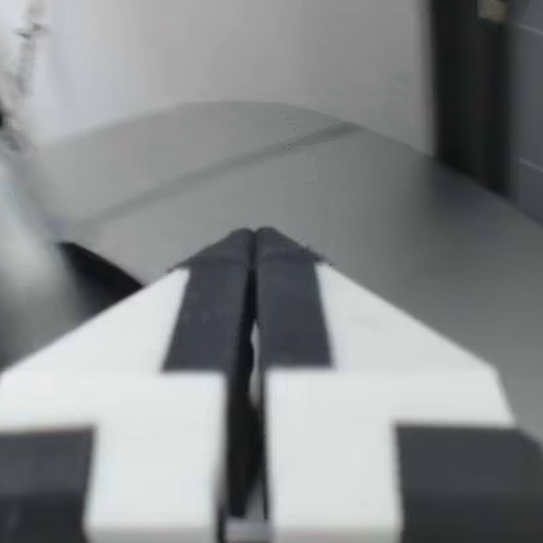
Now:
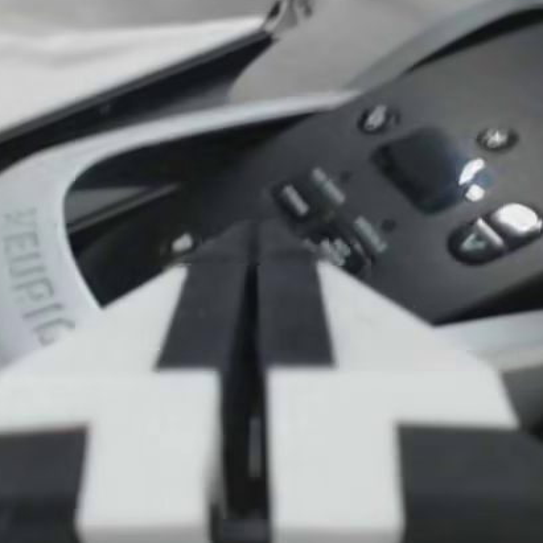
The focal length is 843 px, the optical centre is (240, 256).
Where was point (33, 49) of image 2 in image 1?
out of view
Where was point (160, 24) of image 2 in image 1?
out of view
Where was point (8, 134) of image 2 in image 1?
out of view
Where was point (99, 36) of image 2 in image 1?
out of view
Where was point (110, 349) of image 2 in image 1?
on the gripper
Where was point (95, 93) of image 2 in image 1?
out of view
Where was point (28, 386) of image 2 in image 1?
on the gripper
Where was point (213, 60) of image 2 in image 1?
out of view
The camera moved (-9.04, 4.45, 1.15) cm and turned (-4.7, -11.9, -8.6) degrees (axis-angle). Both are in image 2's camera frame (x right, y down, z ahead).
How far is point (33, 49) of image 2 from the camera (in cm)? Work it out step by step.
Match in image 1: out of view, so can't triangulate
Depth ≈ 85.4 cm
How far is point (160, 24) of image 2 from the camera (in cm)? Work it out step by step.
Match in image 1: out of view, so can't triangulate
Depth ≈ 85.8 cm
